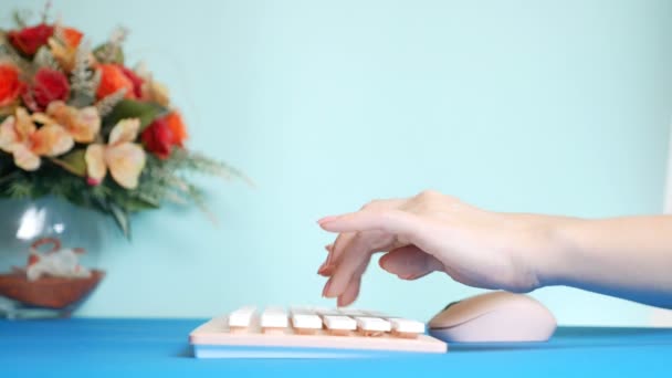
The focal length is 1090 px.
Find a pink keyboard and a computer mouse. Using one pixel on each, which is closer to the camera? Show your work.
Pink keyboard: at (308, 335), depth ≈ 63.1 cm
Computer mouse: at (494, 319), depth ≈ 74.6 cm
Depths: 63.1 < 74.6
Closer: pink keyboard
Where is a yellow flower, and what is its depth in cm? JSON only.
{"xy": [117, 156], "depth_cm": 105.2}
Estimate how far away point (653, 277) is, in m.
0.66
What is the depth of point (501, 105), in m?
1.29
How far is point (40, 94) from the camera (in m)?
1.01
